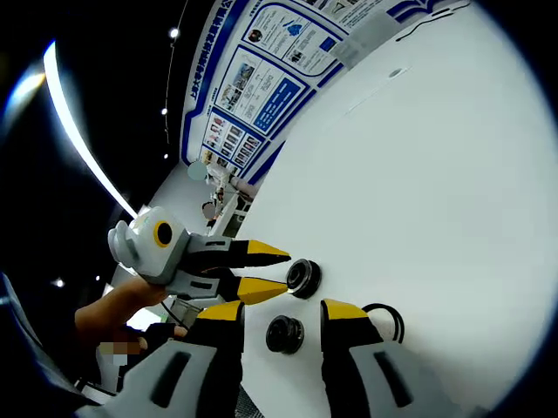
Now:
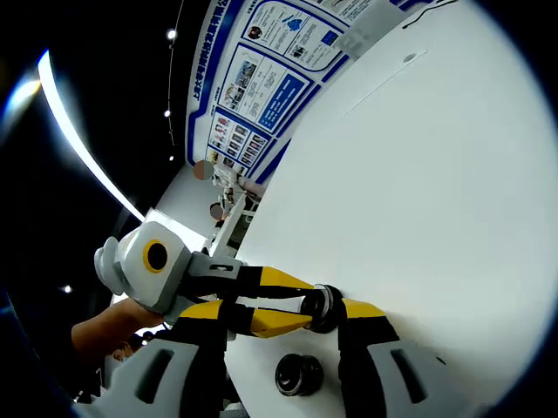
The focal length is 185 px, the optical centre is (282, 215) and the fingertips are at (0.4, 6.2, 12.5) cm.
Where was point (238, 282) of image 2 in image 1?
[229, 253]
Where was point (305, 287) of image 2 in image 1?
[284, 254]
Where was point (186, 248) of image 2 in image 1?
[185, 230]
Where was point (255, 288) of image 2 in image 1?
[243, 259]
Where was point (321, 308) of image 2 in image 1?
[301, 277]
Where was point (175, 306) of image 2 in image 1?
[176, 278]
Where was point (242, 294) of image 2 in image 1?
[232, 266]
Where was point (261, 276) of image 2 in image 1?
[248, 247]
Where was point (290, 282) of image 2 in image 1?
[272, 251]
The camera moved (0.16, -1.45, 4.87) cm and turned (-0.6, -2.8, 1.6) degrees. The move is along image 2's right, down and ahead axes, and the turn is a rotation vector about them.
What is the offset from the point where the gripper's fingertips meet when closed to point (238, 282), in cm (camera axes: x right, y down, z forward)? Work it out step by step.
Same point in image 1: (229, 253)
Lens distortion: too large to triangulate
Depth ≈ 15.5 cm
Right of the camera ≈ -4.0 cm
Down from the camera ≈ 6.0 cm
From the fingertips = (right, down, depth) - fingertips = (-4.0, 6.0, 15.5) - (0.4, 6.2, 12.5) = (-4.4, -0.2, 3.0) cm
Between the fingers? no
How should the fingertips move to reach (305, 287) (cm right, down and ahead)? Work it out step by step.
Same point in image 1: (284, 254)
Lens distortion: too large to triangulate
Depth ≈ 14.5 cm
Right of the camera ≈ 1.9 cm
Down from the camera ≈ 6.1 cm
From the fingertips = (right, down, depth) - fingertips = (1.9, 6.1, 14.5) - (0.4, 6.2, 12.5) = (1.5, -0.1, 2.0) cm
Between the fingers? no
